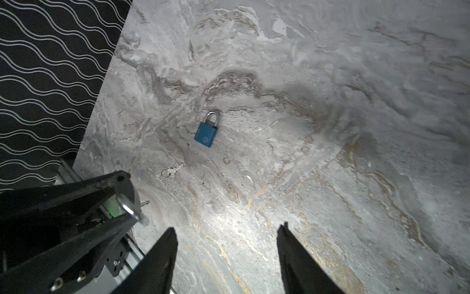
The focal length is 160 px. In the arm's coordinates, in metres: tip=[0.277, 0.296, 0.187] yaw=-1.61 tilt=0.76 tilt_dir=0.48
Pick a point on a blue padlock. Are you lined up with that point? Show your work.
Blue padlock: pixel (206, 135)
Going straight down, the gripper lands at: (274, 197)
Offset right in the picture ~ -0.114 m
Offset up in the picture ~ 0.100 m
Picture right, in the arm's axes = (cos(yaw), sin(yaw)) = (cos(-1.61), sin(-1.61)) = (-0.039, -0.999)
Picture up, in the arm's axes = (-sin(yaw), cos(yaw)) = (0.999, -0.039)
Move = offset right * picture right + offset up * picture up = -0.114 * (-0.039, -0.999) + 0.100 * (0.999, -0.039) = (0.104, 0.110) m
Target = tip + move = (0.277, 0.296) + (0.104, 0.110) = (0.381, 0.406) m
Distance to move = sqrt(0.104**2 + 0.110**2) = 0.151 m
Lined up (within 0.02 m)? 0.151 >= 0.02, so no
